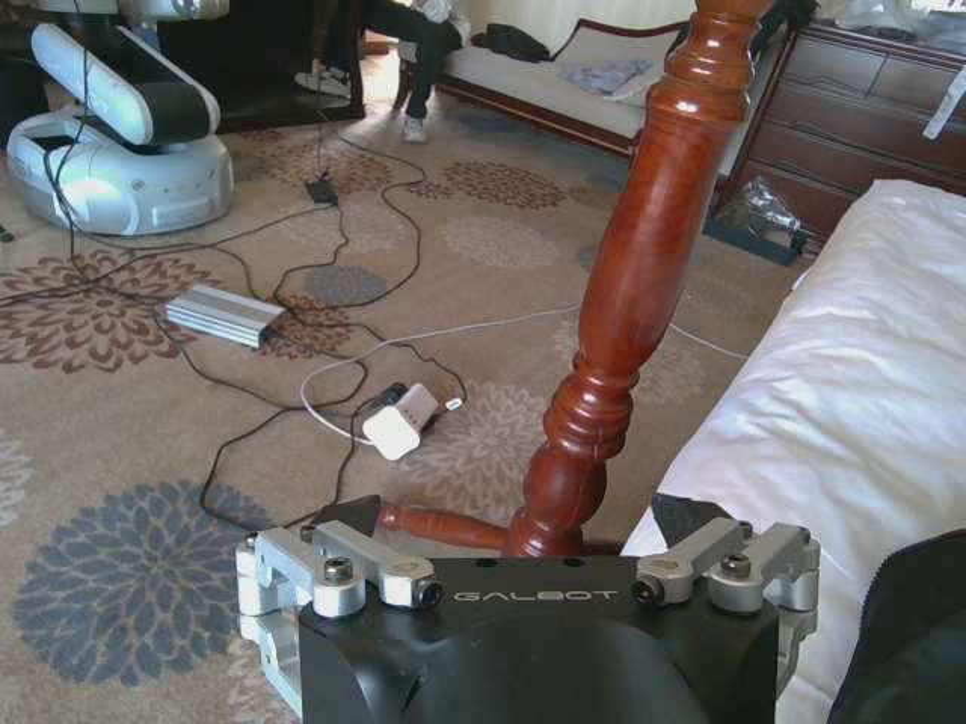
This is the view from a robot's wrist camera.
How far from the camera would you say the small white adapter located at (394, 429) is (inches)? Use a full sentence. From the lens, the small white adapter located at (394, 429) is about 47.8 inches away.
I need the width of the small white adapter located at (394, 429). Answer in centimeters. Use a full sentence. Side to side, the width of the small white adapter located at (394, 429) is about 9.6 centimeters.
